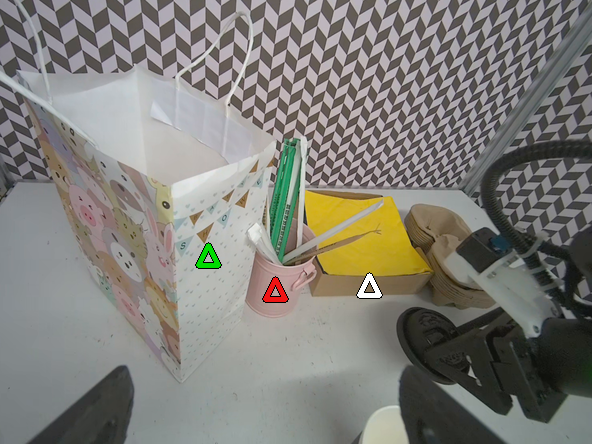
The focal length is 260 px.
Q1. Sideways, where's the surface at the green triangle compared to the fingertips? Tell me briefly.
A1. About 0.042m left.

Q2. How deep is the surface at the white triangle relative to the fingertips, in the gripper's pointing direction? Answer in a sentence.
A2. I'd say 0.302m.

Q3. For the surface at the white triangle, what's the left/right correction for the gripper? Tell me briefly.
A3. 0.189m right or so.

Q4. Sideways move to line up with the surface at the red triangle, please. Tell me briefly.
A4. 0.025m right or so.

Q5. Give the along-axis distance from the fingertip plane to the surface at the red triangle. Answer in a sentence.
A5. That'd be 0.238m.

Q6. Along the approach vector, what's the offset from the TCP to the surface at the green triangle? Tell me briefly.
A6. About 0.136m.

